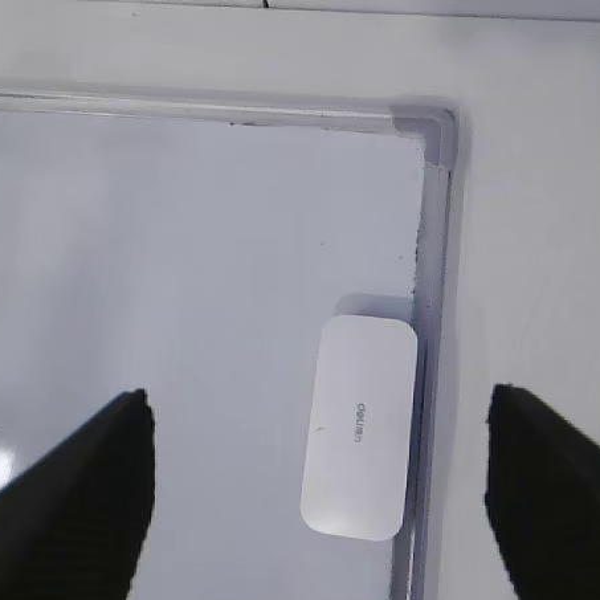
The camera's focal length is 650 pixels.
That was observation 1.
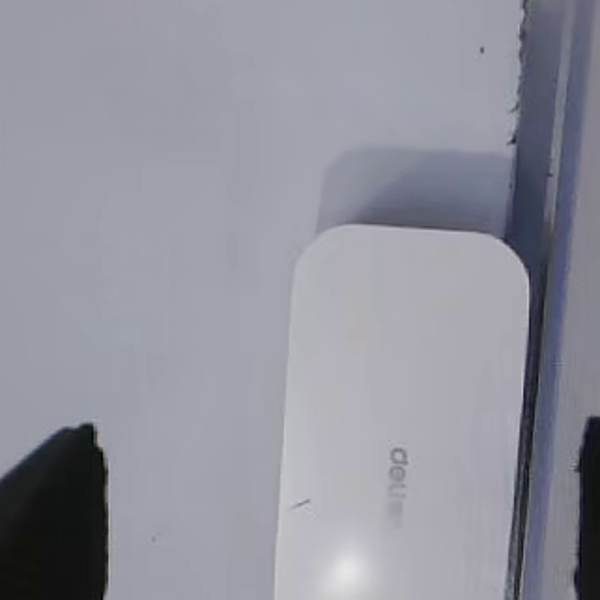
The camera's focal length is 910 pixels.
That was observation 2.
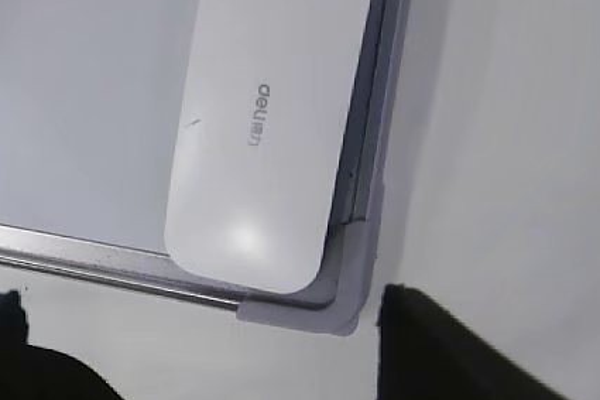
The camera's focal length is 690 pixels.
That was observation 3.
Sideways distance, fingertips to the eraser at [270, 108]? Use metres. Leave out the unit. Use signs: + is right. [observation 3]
+0.029
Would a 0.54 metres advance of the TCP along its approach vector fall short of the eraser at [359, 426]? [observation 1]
No.
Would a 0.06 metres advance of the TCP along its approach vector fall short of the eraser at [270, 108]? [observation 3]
Yes.
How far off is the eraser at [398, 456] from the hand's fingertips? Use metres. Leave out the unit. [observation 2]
0.116
